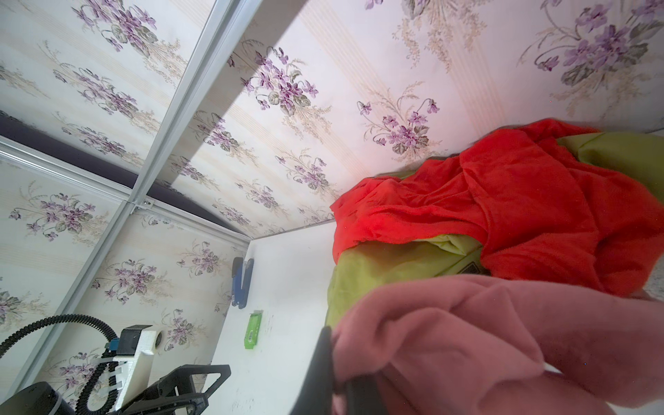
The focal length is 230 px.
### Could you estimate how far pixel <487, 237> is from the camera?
9.9 inches.

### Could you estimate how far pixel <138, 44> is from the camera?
13.8 inches.

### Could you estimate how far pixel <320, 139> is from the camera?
17.1 inches.

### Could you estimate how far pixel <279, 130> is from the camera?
17.4 inches.

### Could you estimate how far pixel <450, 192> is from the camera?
11.8 inches.

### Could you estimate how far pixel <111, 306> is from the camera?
25.8 inches.

